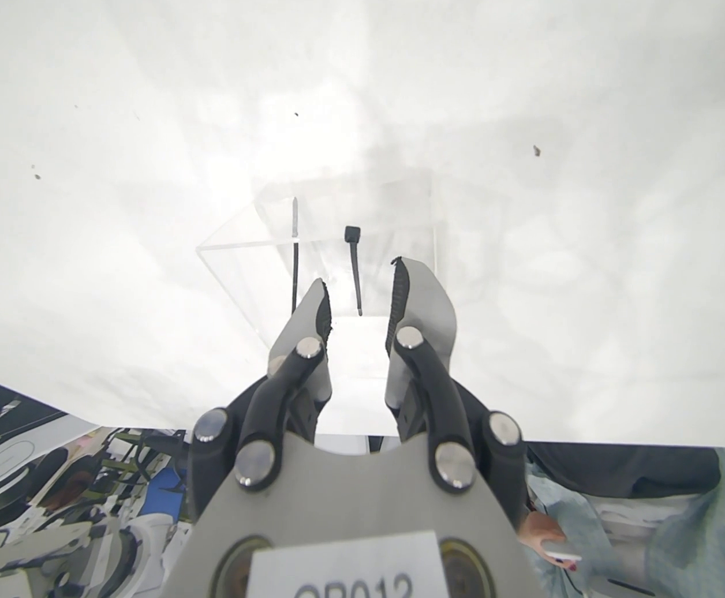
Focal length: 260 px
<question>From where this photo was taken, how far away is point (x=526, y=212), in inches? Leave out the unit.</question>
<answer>4.0</answer>
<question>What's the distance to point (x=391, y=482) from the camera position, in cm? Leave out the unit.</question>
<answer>5.8</answer>
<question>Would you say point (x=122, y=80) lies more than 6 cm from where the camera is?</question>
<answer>Yep.</answer>
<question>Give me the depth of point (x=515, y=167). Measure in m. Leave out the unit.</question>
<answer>0.092</answer>
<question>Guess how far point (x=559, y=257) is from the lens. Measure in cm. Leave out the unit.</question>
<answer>11.4</answer>
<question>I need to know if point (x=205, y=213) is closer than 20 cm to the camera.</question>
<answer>Yep.</answer>
